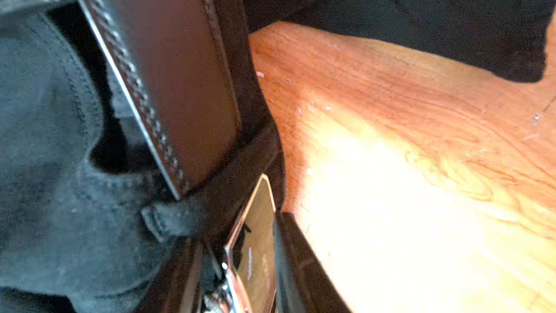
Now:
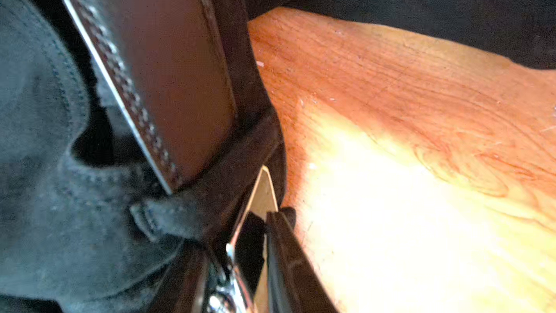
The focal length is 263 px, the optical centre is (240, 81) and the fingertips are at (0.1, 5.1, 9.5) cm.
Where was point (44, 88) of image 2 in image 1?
[61, 100]
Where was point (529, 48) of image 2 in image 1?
[509, 62]
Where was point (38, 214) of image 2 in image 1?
[59, 216]
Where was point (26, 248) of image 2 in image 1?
[48, 247]
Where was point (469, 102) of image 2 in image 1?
[456, 112]
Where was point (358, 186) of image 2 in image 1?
[353, 190]
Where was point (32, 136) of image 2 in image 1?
[50, 145]
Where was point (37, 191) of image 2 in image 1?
[57, 195]
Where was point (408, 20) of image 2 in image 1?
[398, 35]
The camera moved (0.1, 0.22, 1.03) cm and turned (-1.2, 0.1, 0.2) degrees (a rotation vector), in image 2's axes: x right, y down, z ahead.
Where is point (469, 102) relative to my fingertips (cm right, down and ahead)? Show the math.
Same point in image 1: (456, 112)
Lens distortion: small
Corrected for the turn = (456, 112) rotated by (1.2, -0.1, -0.2) degrees = (455, 106)
Shift in x = 455 - 469 = -14 px
Pixels from centre = 455 - 240 = 215 px
Depth = (focal length * move right - pixels from centre * move ahead) / shift = (263 * 0.1 - 215 * 1.03) / (-14) = (26.3 - 221.45) / (-14) = -195.15 / (-14) = 13.9 cm
Right of the camera = (x - centre x) * depth / focal length = (469 - 240) * 13.9 / 263 = 12.1 cm
Down from the camera = (y - centre y) * depth / focal length = (102 - 81) * 13.9 / 263 = 1.1 cm
Offset = (right, down, depth) - fingertips = (12.1, 1.1, 13.9) - (0.1, 5.1, 9.5) = (12.0, -4.0, 4.4) cm
Would closing now pinch that exact spot? no
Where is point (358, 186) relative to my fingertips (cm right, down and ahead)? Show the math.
Same point in image 1: (353, 190)
Lens distortion: small
Corrected for the turn = (353, 190) rotated by (1.2, -0.1, -0.2) degrees = (352, 183)
Shift in x = 352 - 358 = -6 px, too small to triangulate
Depth by eye: about 15.3 cm
Right of the camera: about 6.9 cm
Down from the camera: about 5.7 cm
Offset = (right, down, depth) - fingertips = (6.9, 5.7, 15.3) - (0.1, 5.1, 9.5) = (6.8, 0.6, 5.8) cm
Would closing now pinch that exact spot? no
